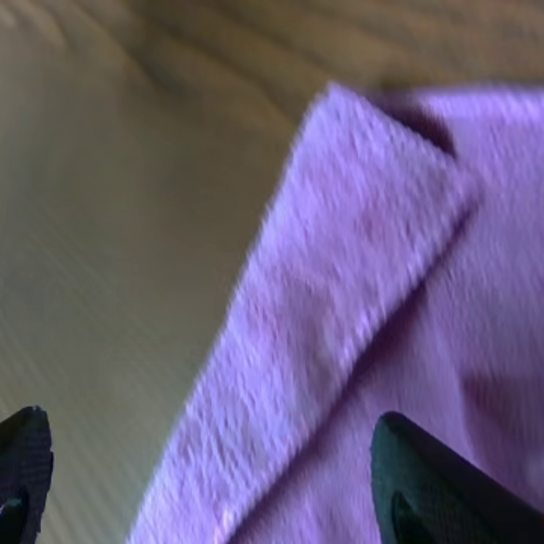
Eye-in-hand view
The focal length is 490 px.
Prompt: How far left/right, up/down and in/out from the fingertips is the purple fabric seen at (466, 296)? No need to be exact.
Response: Right by 2 inches; up by 1 inch; forward by 1 inch

